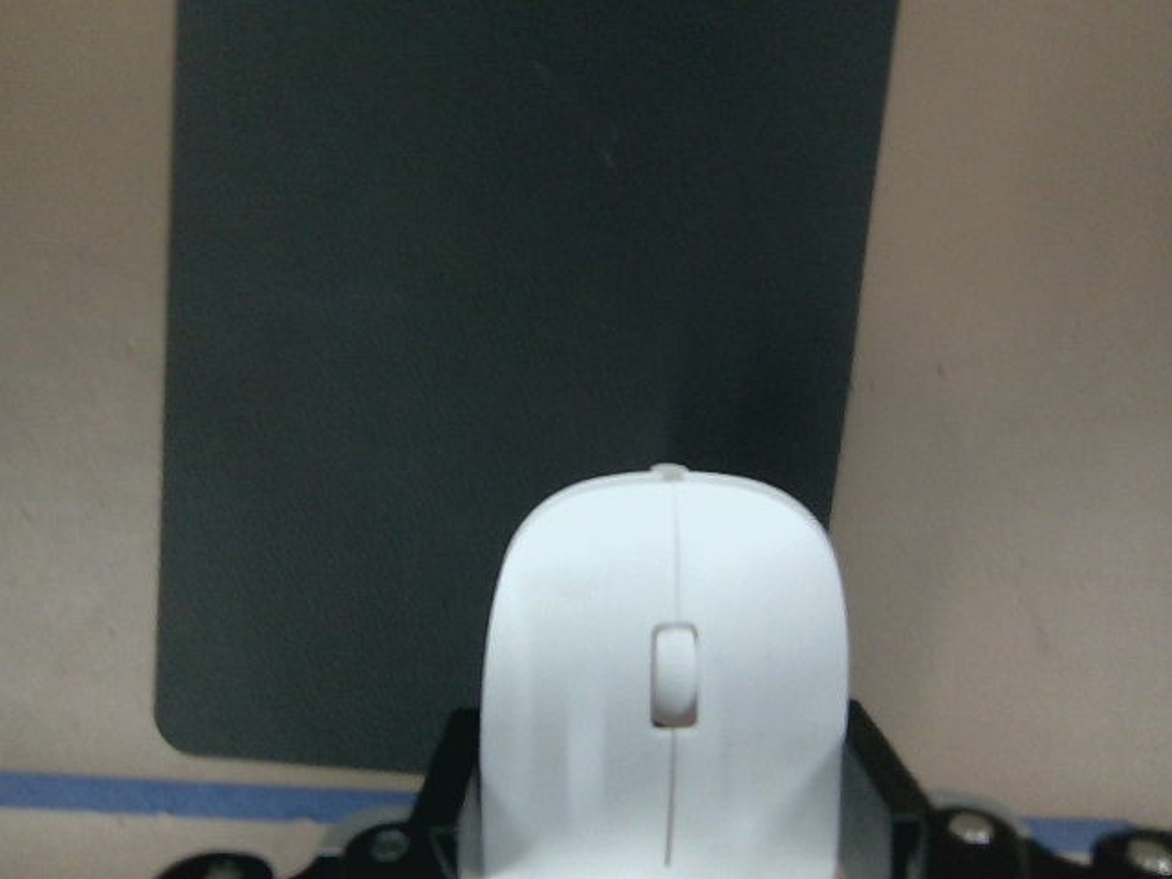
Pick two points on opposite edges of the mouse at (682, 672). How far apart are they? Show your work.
Physical size ≈ 5.6 cm
Opposite edges: (484, 669), (847, 676)
Apparent size = √((847 - 484)² + (676 - 669)²) = 363 px
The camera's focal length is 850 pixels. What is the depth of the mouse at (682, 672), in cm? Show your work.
Depth = focal length × physical size / apparent size = 850 × 5.6 / 363 = 13.1 cm
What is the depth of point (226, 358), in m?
0.20
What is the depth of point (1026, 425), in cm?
20.9
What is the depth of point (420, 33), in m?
0.19
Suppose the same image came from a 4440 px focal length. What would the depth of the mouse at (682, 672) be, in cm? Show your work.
Depth = focal length × physical size / apparent size = 4440 × 5.6 / 363 = 68.5 cm
